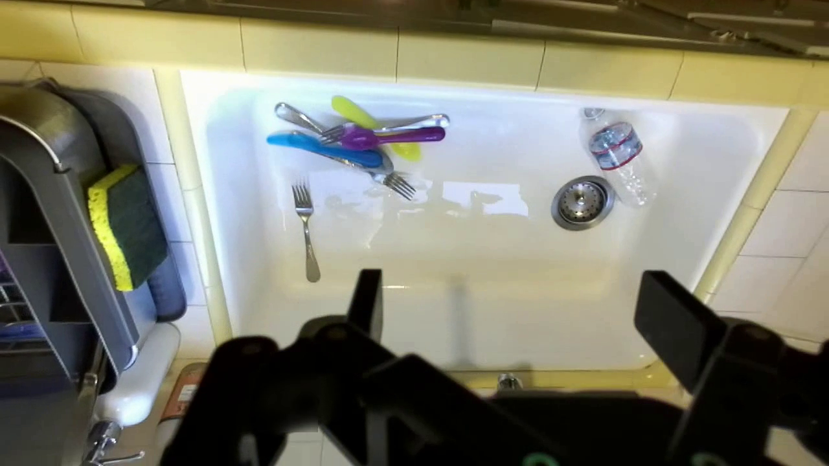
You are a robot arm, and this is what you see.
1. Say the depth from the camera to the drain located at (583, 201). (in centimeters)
82.3 cm
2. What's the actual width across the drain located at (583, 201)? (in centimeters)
10.7 cm
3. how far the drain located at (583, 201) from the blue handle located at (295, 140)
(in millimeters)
490 mm
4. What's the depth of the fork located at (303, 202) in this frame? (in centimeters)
77.1 cm
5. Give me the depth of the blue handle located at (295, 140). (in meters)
0.709 m
